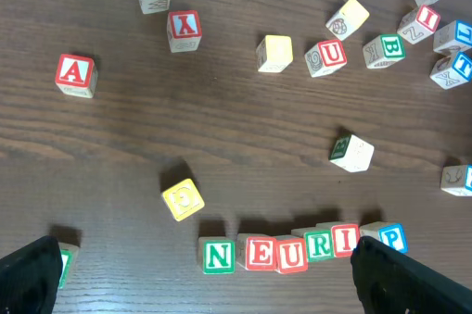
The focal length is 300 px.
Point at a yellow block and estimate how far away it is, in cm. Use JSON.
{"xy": [353, 11], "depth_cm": 34.7}
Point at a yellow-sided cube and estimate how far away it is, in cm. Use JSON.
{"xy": [182, 197], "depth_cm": 27.8}
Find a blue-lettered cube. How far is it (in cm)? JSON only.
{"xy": [465, 180], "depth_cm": 34.3}
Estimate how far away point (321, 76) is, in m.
0.362
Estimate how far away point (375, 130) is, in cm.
36.4
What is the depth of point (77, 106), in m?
0.302
